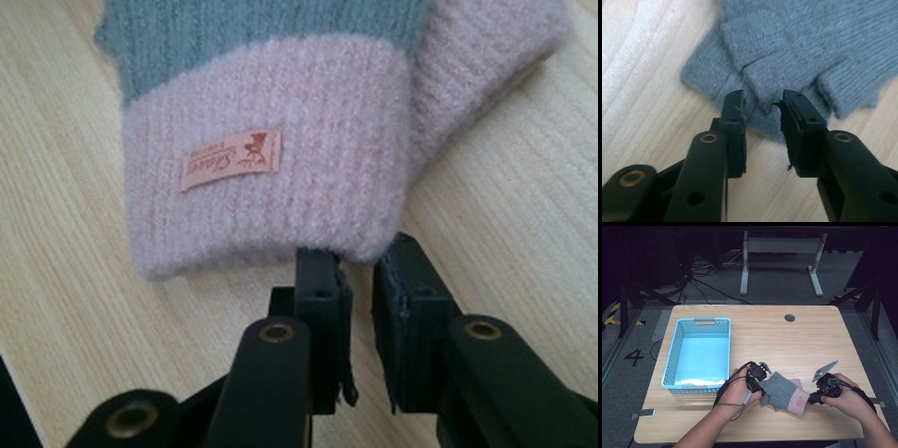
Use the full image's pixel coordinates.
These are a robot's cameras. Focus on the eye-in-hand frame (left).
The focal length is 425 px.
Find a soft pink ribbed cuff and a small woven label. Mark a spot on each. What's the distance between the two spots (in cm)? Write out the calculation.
Soft pink ribbed cuff: pixel (275, 166), depth ≈ 10.6 cm
Small woven label: pixel (230, 163), depth ≈ 11.0 cm
Gap across the image ≈ 1.2 cm
Depth gap = 11.0 - 10.6 = 0.4 cm
Total distance = √(gap across the image² + depth gap²) = √(1.2² + 0.4²) = 1.3 cm
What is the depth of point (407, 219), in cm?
12.2
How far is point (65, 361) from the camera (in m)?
0.138
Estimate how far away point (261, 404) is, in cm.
5.4
